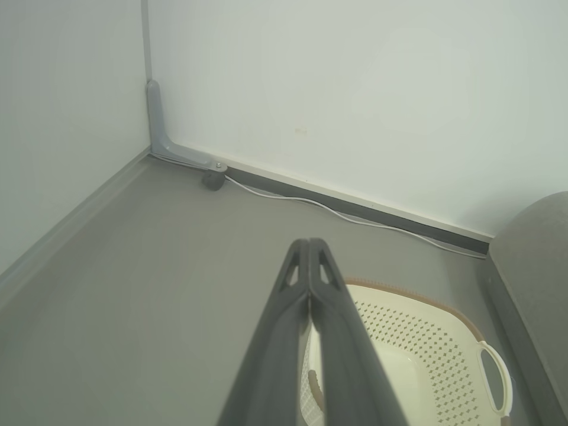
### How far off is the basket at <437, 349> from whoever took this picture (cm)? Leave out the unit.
50.7

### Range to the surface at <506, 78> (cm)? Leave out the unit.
57.8

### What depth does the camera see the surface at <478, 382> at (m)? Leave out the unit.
0.408

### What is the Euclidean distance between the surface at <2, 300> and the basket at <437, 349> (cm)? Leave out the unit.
79.1

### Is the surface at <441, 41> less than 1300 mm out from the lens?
Yes.

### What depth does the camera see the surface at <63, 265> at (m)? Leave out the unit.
0.596

